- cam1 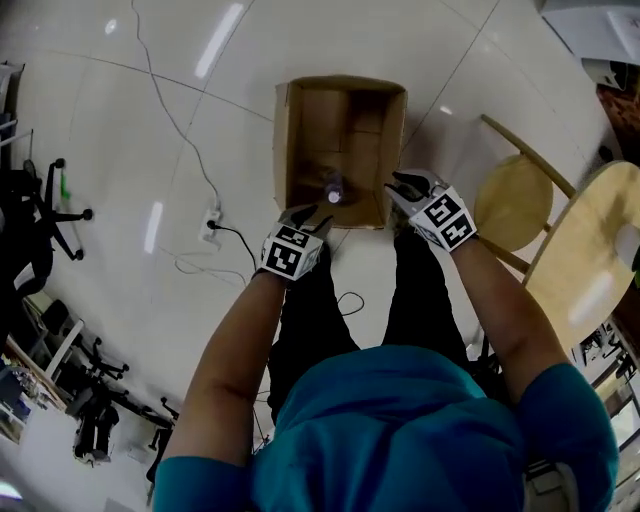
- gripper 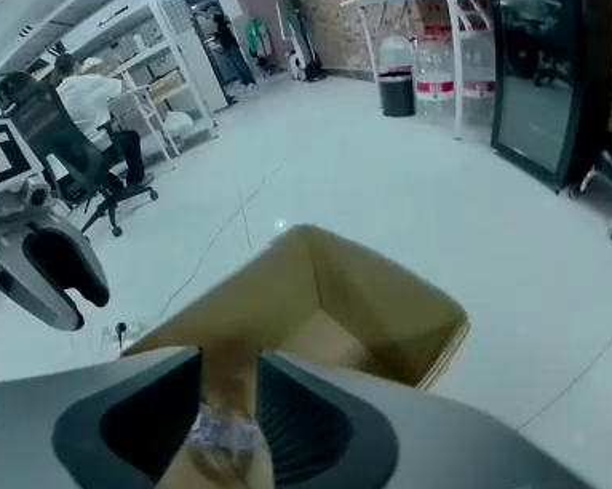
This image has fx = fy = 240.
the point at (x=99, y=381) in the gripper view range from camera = 44 millimeters
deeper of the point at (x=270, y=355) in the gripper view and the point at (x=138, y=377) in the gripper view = the point at (x=270, y=355) in the gripper view
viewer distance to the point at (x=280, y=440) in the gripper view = 71 millimeters
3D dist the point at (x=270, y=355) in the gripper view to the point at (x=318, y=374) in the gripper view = 22 millimeters
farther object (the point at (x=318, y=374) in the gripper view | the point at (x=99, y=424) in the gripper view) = the point at (x=318, y=374) in the gripper view
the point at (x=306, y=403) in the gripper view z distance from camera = 60 millimeters
